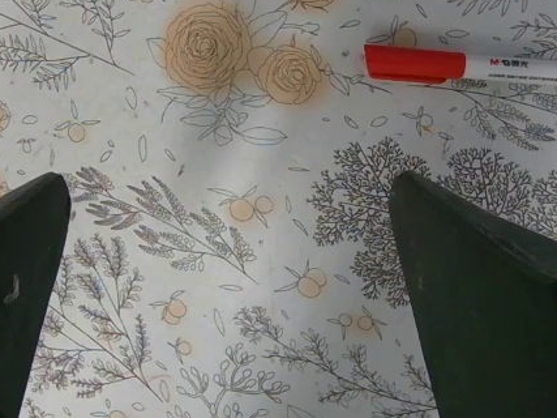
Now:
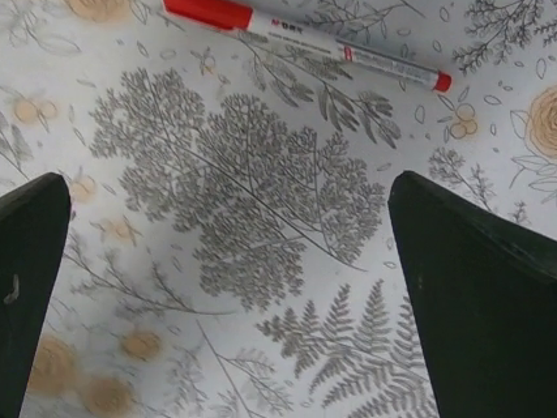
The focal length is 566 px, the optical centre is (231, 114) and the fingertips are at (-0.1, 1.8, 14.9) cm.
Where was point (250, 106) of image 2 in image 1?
[482, 160]
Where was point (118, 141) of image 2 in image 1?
[342, 225]
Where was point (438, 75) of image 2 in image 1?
out of view
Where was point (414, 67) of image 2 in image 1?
out of view
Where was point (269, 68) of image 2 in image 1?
[494, 113]
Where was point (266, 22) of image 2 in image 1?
[484, 64]
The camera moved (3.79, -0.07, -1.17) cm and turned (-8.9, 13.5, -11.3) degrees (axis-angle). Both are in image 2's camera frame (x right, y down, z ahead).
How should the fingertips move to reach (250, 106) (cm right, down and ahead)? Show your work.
Match in image 1: (482, 160)
Lens distortion: small
With the camera's turn undone = (482, 160) rotated by (8.9, -13.5, 11.3) degrees = (330, 104)
Shift in x = 330 - 250 = 80 px
Pixels from centre = 330 - 231 = 99 px
Depth = (focal length · move right - pixels from centre · move ahead) / shift = (566 · 3.79 - 99 · (-1.17)) / 80 = (2145.14 - (-115.83)) / 80 = 2260.97 / 80 = 28.3 cm
Right of the camera = (x - centre x) · depth / focal length = (250 - 231) · 28.3 / 566 = 1.0 cm
Down from the camera = (y - centre y) · depth / focal length = (106 - 114) · 28.3 / 566 = -0.4 cm
From the fingertips = (right, down, depth) - fingertips = (1.0, -0.4, 28.3) - (-0.1, 1.8, 14.9) = (1.1, -2.2, 13.4) cm
Between the fingers? no
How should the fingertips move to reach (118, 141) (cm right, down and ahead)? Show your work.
Match in image 1: (342, 225)
Lens distortion: small
With the camera's turn undone = (342, 225) rotated by (8.9, -13.5, 11.3) degrees = (192, 141)
Shift in x = 192 - 118 = 74 px
Pixels from centre = 192 - 231 = -39 px
Depth = (focal length · move right - pixels from centre · move ahead) / shift = (566 · 3.79 - (-39) · (-1.17)) / 74 = (2145.14 - 45.63) / 74 = 2099.51 / 74 = 28.4 cm
Right of the camera = (x - centre x) · depth / focal length = (118 - 231) · 28.4 / 566 = -5.7 cm
Down from the camera = (y - centre y) · depth / focal length = (141 - 114) · 28.4 / 566 = 1.4 cm
From the fingertips = (right, down, depth) - fingertips = (-5.7, 1.4, 28.4) - (-0.1, 1.8, 14.9) = (-5.6, -0.4, 13.5) cm
Between the fingers? no
